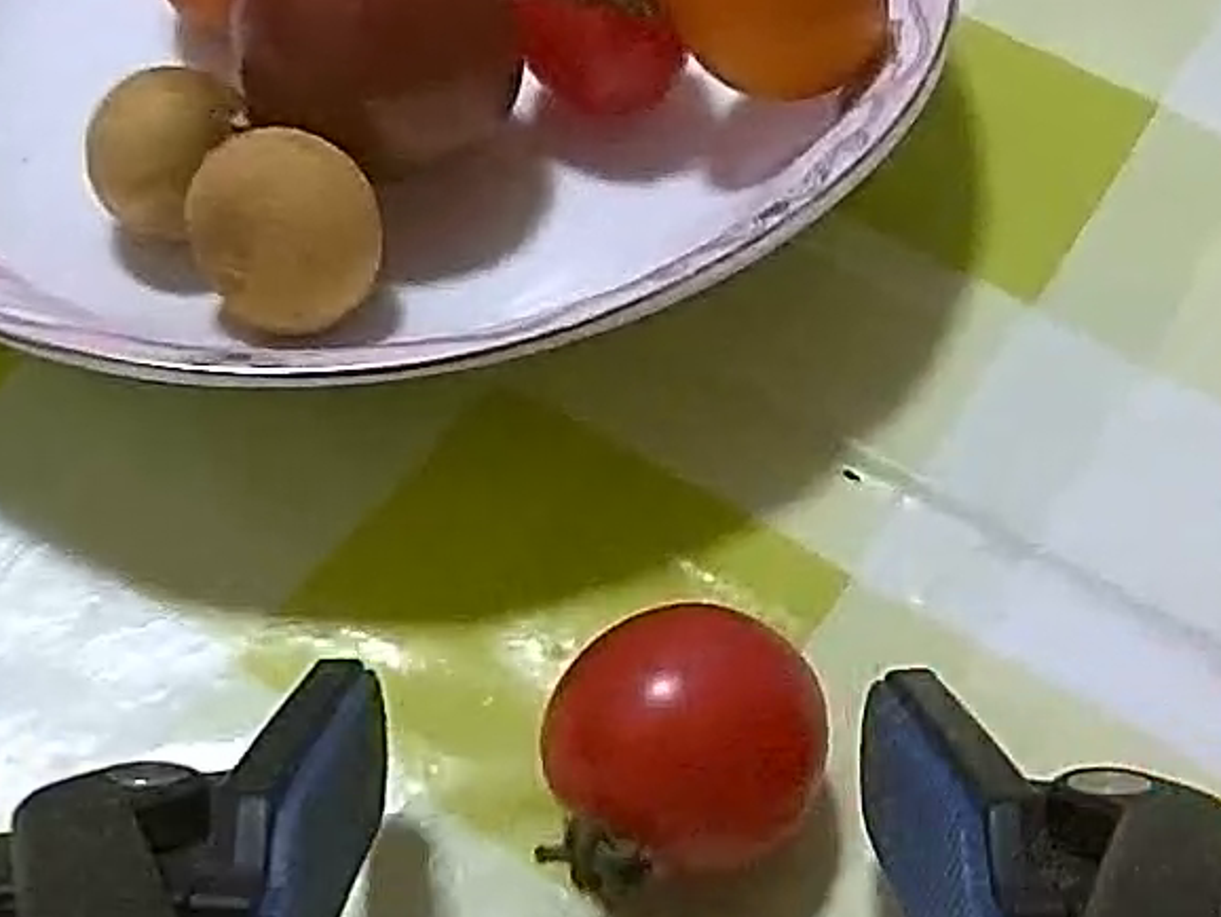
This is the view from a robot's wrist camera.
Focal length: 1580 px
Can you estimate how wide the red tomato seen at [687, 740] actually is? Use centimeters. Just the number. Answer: 2.9
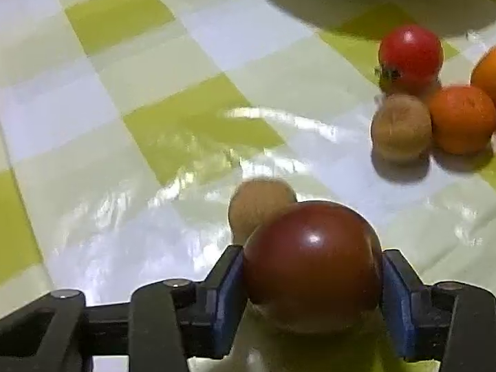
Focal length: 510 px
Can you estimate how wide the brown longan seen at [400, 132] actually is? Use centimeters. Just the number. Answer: 2.4
